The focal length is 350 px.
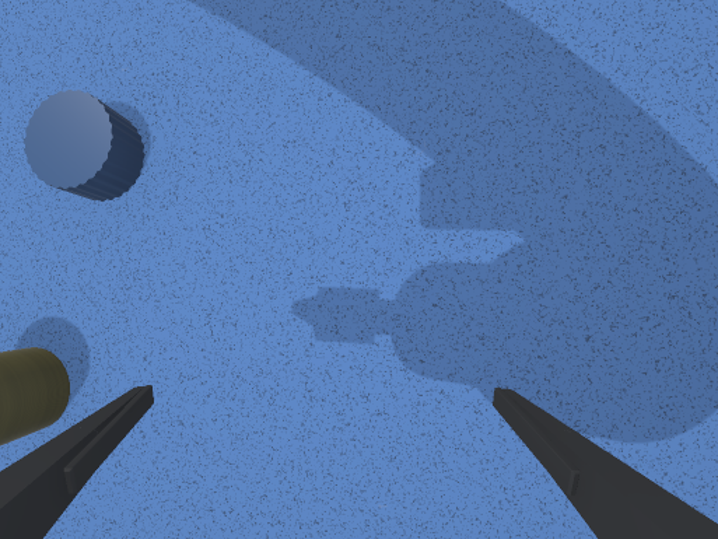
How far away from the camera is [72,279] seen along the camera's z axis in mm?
183

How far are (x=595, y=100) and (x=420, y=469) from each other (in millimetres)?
193

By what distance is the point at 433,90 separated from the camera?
18.1 cm

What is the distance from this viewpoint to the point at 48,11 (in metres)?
0.196

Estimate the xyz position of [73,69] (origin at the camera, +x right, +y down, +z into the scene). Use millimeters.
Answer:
(-169, -117, 192)

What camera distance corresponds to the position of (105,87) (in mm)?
190

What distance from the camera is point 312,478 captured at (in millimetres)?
169

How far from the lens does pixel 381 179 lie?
0.178m

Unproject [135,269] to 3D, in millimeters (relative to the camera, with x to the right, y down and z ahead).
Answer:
(-126, 0, 181)

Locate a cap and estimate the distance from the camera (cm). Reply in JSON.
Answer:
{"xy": [83, 146], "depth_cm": 16.3}

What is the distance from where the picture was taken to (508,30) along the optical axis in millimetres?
181

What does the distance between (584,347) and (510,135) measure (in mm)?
106

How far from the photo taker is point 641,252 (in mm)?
170

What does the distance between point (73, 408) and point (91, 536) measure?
71mm

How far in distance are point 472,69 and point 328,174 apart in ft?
0.283
